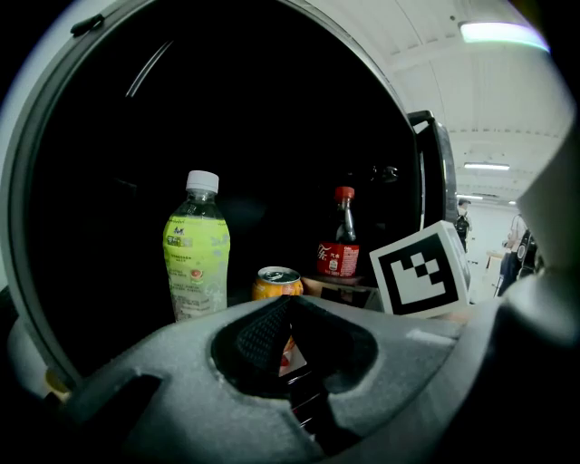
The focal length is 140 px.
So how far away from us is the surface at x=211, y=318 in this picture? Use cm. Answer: It's about 6.5 centimetres away.
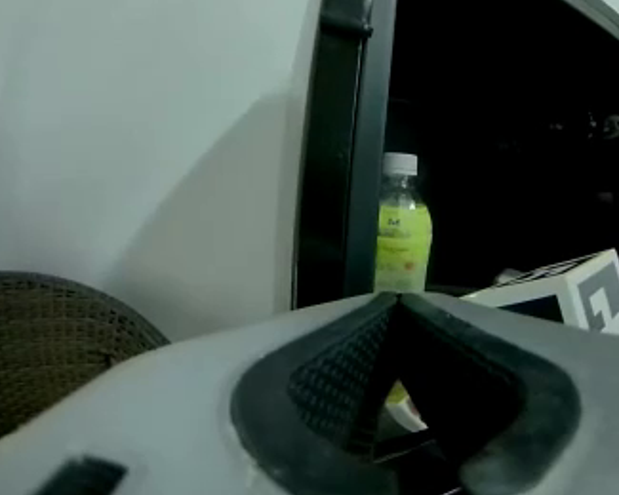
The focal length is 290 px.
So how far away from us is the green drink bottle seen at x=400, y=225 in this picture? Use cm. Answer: It's about 20.7 centimetres away.
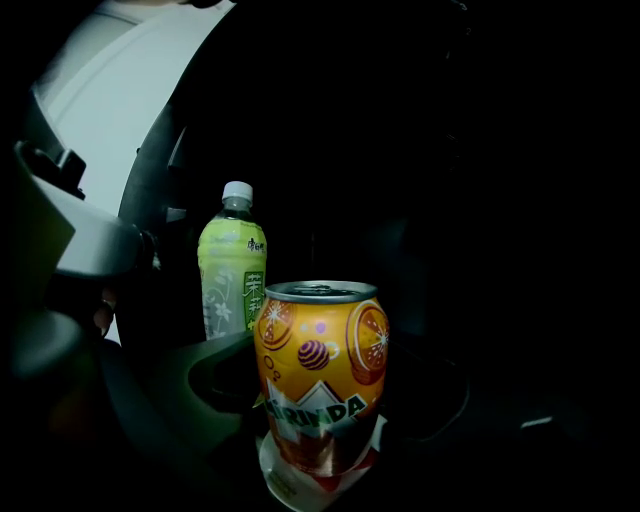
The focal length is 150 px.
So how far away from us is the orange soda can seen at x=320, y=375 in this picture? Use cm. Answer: It's about 5.2 centimetres away.
